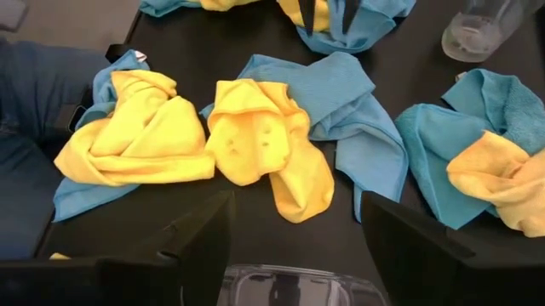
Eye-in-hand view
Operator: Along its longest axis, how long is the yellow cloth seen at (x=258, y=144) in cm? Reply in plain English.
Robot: End to end, the yellow cloth seen at (x=258, y=144) spans about 23.3 cm.
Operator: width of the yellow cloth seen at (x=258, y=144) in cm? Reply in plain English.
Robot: Width-wise, the yellow cloth seen at (x=258, y=144) comes in at 14.0 cm.
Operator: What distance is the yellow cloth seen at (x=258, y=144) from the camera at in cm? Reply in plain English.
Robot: The estimated depth of the yellow cloth seen at (x=258, y=144) from the camera is 36.8 cm.
